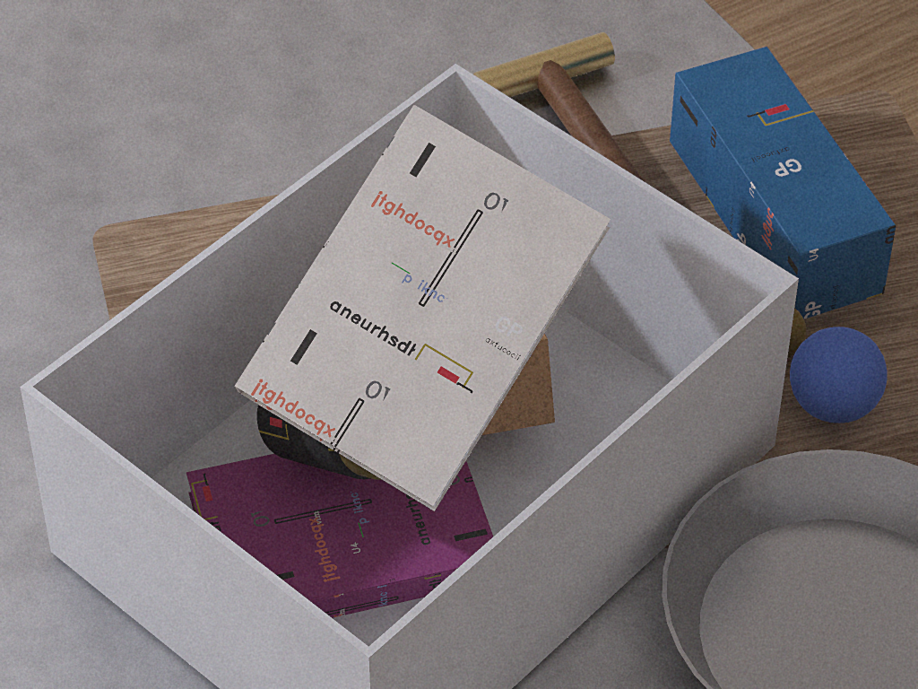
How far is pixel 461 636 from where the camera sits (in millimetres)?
1613

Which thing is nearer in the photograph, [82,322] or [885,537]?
[885,537]

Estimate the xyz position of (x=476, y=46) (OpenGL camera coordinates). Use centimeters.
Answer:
(1.4, 23.7, -212.5)

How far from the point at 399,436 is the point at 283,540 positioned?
0.452ft

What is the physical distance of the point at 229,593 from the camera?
5.307ft

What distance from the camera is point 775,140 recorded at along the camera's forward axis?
76.65 inches

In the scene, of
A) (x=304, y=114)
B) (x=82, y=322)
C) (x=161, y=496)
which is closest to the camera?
(x=161, y=496)

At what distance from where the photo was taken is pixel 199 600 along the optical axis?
5.439ft

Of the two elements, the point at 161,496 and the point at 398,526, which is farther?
the point at 398,526

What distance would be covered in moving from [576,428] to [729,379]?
0.544 feet

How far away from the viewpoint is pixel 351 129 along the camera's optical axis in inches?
81.17

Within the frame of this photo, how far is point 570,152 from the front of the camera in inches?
71.36

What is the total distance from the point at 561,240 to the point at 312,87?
0.453 m

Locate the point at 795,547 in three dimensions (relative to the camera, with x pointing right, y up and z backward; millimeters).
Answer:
(225, -136, -1792)

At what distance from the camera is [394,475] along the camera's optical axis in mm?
1672

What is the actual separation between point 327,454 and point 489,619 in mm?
168

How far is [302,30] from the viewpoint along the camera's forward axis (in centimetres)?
213.6
